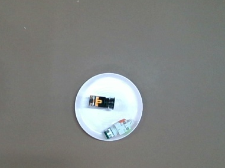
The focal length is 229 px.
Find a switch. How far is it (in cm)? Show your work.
Location: (101, 102)
Edges: (89, 101), (114, 103)
Apparent size = √((114 - 89)² + (103 - 101)²) = 25 px
True size ≈ 6.6 cm
Distance = focal length · true size / apparent size = 229 · 6.6 / 25 = 60.5 cm
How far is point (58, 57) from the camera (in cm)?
64.1
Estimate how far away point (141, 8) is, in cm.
64.2
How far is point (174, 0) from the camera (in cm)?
64.2
